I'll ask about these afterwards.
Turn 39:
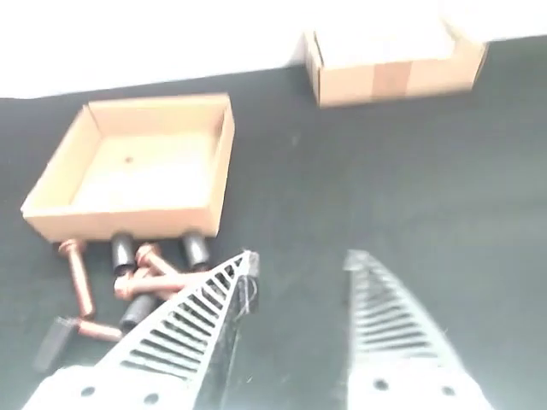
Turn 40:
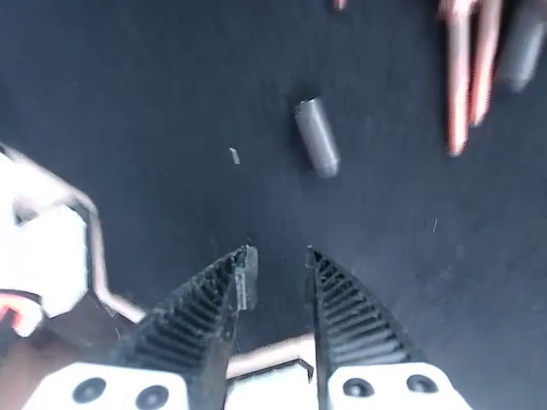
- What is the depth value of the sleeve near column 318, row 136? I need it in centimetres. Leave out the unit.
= 21.6
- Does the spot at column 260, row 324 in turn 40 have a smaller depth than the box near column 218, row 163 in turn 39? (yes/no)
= yes
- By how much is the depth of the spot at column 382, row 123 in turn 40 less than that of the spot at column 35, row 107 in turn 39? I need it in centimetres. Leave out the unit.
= 29.2
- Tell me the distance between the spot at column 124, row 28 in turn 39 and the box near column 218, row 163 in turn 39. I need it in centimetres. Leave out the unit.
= 26.6
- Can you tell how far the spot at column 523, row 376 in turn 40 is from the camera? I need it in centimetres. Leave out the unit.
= 25.7
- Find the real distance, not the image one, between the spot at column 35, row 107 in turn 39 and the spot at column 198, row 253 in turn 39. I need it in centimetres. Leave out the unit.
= 35.8
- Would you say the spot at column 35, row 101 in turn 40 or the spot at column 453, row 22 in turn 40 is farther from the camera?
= spot at column 35, row 101 in turn 40
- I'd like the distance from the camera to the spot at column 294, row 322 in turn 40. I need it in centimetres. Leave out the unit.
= 25.6
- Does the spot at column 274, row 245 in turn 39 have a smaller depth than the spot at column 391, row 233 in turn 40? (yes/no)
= no
